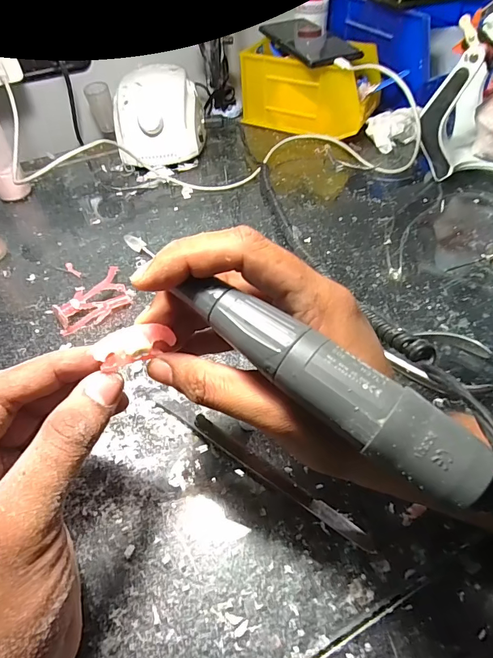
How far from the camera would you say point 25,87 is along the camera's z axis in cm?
49.4

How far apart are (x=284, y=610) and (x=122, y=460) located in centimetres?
12.8

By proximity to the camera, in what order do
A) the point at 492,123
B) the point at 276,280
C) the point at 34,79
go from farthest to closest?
the point at 34,79, the point at 492,123, the point at 276,280

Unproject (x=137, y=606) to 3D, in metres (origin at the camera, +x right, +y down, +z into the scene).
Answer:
(-0.057, 0.144, 0.202)

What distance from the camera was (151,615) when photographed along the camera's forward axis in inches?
7.85

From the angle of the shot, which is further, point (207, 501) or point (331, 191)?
point (331, 191)

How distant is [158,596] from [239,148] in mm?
499

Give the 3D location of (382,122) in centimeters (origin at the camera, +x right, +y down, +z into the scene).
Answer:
(17.4, -26.5, 49.8)

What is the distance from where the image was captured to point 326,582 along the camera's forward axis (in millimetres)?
207

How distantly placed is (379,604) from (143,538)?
5.21 inches

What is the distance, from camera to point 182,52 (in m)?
0.519

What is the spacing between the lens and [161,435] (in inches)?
10.33

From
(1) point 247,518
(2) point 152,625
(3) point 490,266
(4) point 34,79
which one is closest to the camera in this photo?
(2) point 152,625

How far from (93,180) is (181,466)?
382 millimetres

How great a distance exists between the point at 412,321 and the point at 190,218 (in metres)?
0.252

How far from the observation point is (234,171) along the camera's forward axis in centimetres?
48.7

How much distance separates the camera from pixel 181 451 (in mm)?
255

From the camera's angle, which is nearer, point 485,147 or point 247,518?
point 247,518

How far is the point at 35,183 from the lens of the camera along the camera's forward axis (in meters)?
0.475

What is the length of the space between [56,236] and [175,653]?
0.375 meters

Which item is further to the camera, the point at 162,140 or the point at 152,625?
the point at 162,140

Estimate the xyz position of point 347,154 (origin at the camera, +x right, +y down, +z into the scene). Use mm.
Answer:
(130, -224, 499)

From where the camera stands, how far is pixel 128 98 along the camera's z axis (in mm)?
459
